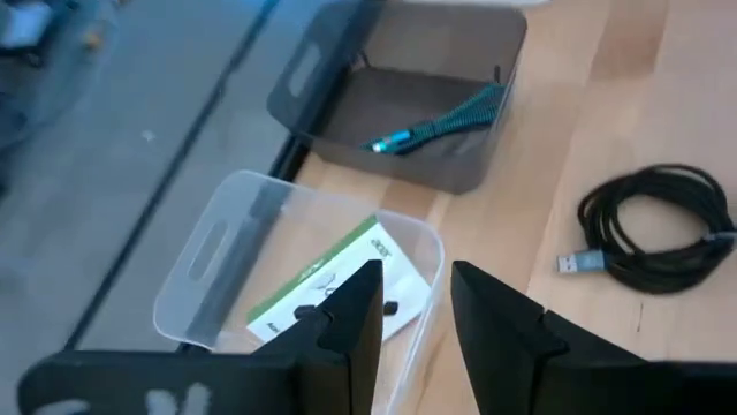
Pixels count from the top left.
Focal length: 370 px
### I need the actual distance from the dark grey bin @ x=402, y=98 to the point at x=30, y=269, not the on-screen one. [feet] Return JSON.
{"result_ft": 5.9}

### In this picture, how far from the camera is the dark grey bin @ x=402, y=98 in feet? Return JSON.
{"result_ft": 1.3}

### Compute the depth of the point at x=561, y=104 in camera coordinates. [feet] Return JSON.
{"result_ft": 1.1}

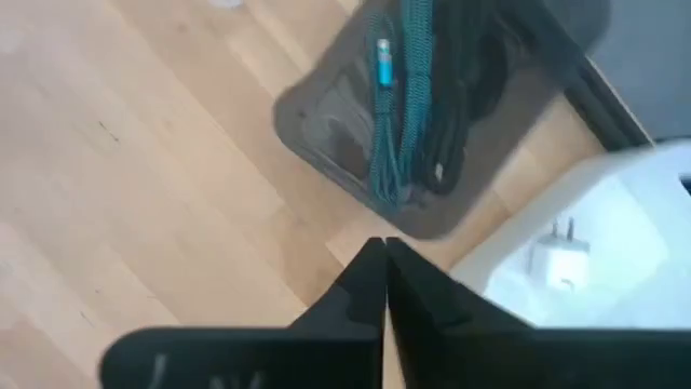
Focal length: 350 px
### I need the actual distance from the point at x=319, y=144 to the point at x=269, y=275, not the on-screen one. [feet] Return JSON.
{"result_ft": 0.4}

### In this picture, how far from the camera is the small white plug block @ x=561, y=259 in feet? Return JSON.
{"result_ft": 0.9}

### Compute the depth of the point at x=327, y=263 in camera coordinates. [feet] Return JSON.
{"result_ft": 1.0}

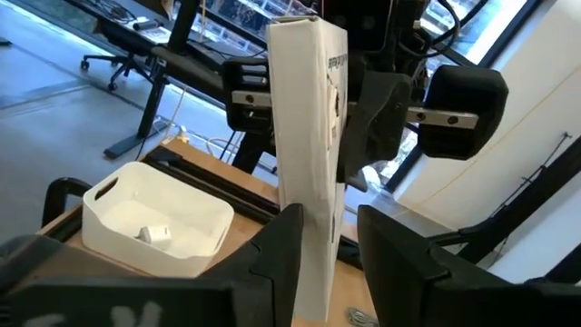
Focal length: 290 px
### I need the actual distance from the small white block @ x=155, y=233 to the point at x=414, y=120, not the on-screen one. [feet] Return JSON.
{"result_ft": 1.3}

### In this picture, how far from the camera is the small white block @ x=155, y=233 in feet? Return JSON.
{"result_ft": 1.5}

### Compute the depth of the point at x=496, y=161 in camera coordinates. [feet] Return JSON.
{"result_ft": 9.3}

